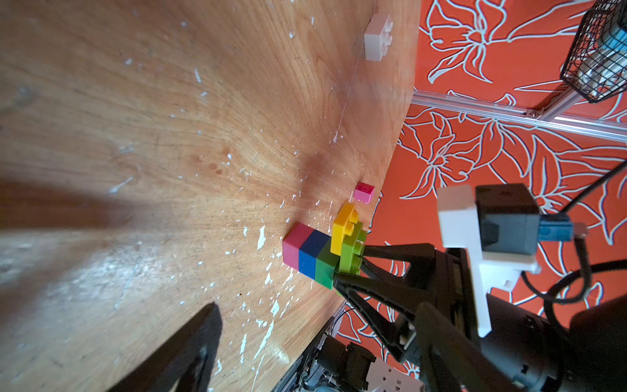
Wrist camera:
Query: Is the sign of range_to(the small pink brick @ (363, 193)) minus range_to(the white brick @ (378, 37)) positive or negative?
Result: positive
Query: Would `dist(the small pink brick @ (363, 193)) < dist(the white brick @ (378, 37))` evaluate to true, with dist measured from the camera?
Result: no
